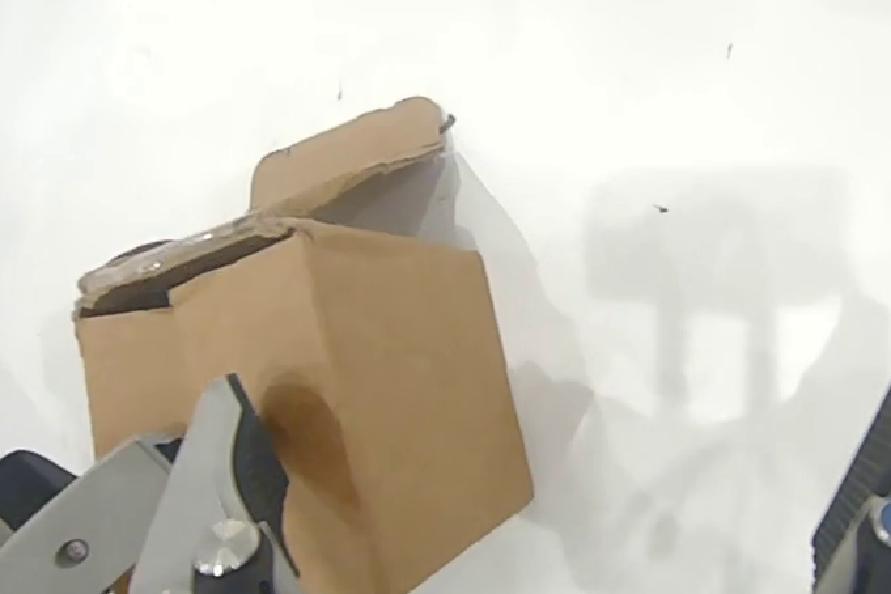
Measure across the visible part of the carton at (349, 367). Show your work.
Actual span ≈ 11.7 cm
Edge pixels: (92, 436), (499, 327)
Apparent span = √((499 − 92)² + (436 − 327)²) = 421 px
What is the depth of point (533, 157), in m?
0.192
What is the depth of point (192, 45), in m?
0.233
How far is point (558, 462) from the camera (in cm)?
19.1
